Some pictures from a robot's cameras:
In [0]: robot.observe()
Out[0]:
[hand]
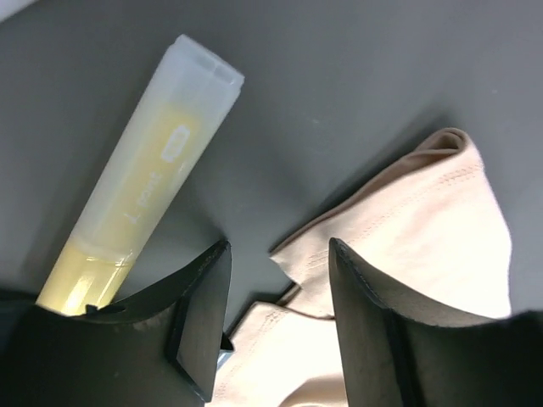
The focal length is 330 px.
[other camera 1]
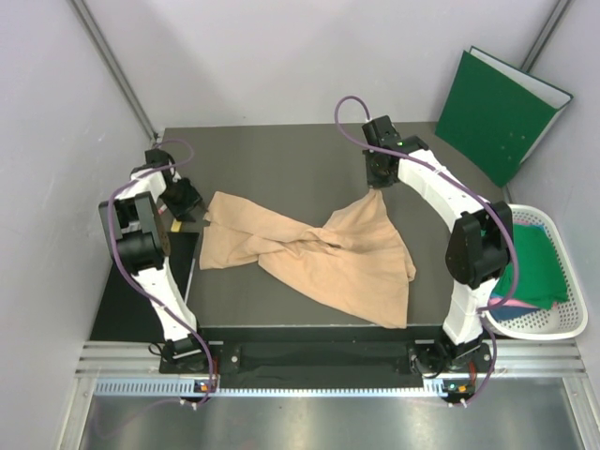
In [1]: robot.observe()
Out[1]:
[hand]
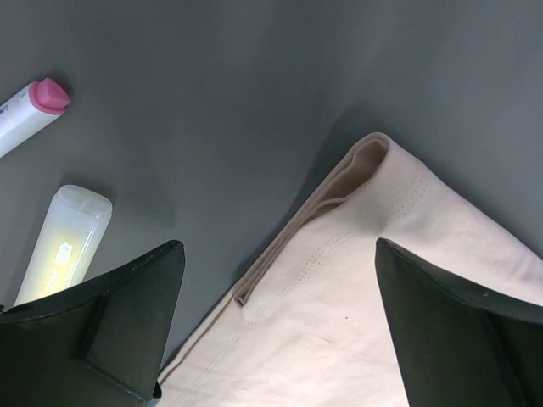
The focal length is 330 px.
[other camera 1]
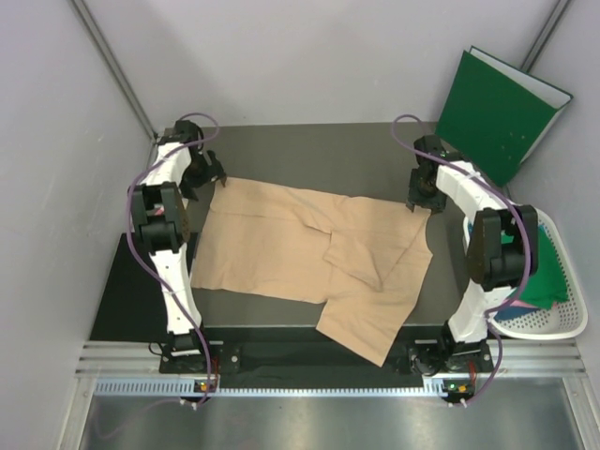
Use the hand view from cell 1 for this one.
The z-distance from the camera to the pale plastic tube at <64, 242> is 14.1 centimetres.
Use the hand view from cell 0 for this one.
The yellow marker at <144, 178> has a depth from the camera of 10.3 centimetres.
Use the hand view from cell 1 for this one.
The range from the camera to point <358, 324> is 20.5 centimetres.
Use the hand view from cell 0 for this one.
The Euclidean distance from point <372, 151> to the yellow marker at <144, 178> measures 9.2 centimetres.
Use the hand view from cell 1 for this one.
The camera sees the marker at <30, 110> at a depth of 11.4 centimetres.
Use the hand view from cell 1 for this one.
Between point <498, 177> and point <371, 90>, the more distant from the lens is point <498, 177>.
